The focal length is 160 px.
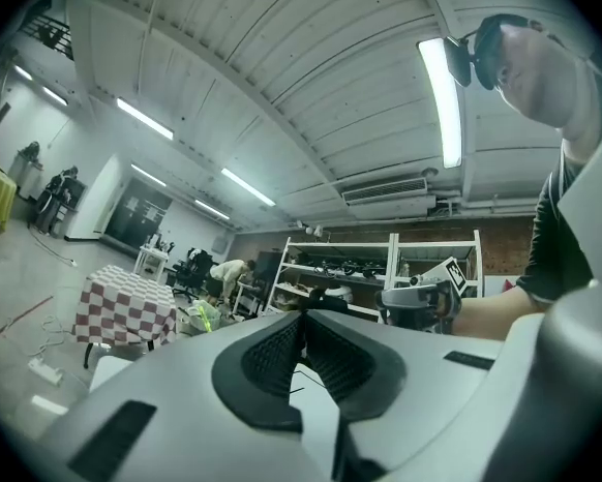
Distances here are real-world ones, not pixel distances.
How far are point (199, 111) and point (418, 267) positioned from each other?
162.92 inches

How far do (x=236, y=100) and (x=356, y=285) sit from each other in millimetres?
3327

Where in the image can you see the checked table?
[127, 305]

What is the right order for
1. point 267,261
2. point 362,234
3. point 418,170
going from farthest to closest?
1. point 267,261
2. point 362,234
3. point 418,170

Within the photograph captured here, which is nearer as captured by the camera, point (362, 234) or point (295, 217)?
point (362, 234)

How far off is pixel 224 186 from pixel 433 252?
462.9 centimetres

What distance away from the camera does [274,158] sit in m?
2.478

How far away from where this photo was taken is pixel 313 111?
5.004 feet

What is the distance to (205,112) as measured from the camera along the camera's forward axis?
171.6 cm

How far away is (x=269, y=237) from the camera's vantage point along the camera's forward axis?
196.72 inches

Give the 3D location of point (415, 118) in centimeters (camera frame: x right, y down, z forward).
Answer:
(124.1, -131.6, 118.9)

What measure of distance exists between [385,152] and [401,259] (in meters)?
1.580

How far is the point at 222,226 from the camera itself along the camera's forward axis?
19.103ft

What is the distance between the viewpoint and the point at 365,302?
92.45 inches

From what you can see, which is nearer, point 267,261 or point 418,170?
point 418,170

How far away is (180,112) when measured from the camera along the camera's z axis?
170.3 cm

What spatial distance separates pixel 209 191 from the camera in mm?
4368

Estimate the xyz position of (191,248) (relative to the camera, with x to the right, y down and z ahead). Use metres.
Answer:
(-4.092, 0.310, 5.155)
